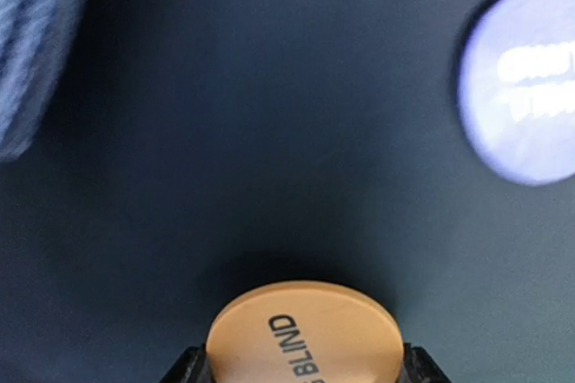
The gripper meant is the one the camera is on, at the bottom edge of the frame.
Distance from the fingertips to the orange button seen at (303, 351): 1.1 cm.
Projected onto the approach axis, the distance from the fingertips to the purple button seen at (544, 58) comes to 1.9 cm.
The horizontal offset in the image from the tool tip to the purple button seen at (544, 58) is 5.4 cm right.
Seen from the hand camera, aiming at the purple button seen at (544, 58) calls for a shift up.
